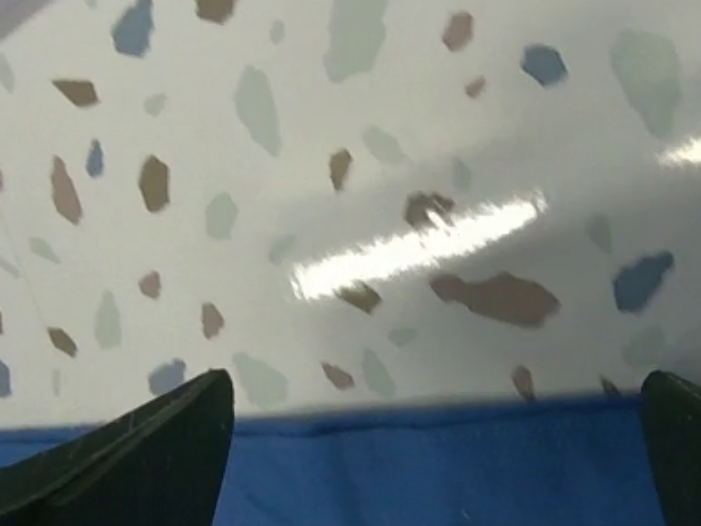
What's the as-the-crow-flies distance from the spot at (x=656, y=253) to the spot at (x=538, y=180)? (Unit: cm) Reply in plain English.
I'd say 2.9 centimetres.
How far does the spot at (x=542, y=287) lie from the point of view of this shot? (Unit: cm) Reply in plain English.
Its depth is about 15.4 centimetres.
How far apart, point to point, are the spot at (x=369, y=26) and the spot at (x=6, y=15)? (Unit: cm) Reply in plain English.
They're about 12.7 centimetres apart.
Who is nearer to the camera, the spot at (x=320, y=106) or the spot at (x=614, y=376)? Reply in plain English.
It looks like the spot at (x=614, y=376) is nearer.
What's the z-distance of the spot at (x=369, y=26) from the camera? (Unit: cm) Reply in plain English.
Approximately 16.5 centimetres.
